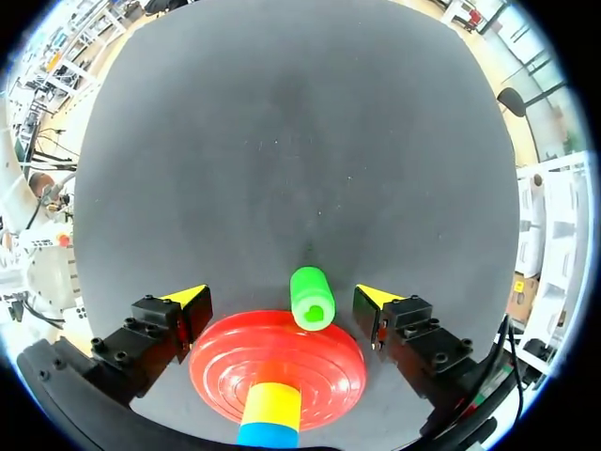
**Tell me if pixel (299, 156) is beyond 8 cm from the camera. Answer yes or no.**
yes

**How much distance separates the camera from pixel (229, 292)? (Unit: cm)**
14.8 cm

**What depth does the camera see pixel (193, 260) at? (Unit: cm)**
15.0 cm

